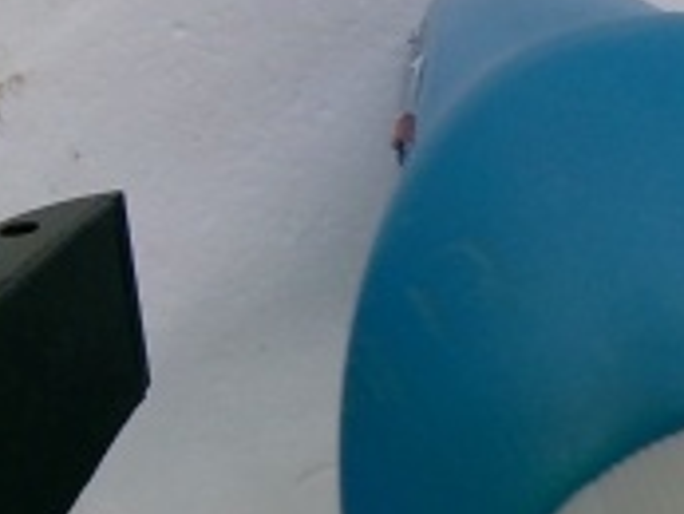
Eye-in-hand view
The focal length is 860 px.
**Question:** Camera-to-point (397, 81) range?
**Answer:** 21.3 cm

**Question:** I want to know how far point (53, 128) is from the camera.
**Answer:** 22.6 cm

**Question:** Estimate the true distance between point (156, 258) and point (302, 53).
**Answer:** 6.7 cm

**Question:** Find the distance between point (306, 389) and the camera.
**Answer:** 24.2 cm

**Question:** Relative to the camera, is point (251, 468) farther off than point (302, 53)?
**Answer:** yes

